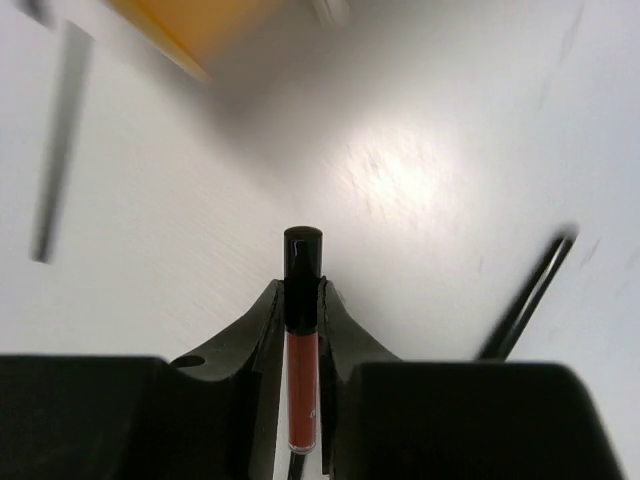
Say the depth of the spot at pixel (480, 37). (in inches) 10
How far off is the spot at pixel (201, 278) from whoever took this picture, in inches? 11
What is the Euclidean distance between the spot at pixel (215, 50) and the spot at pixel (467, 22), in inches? 7
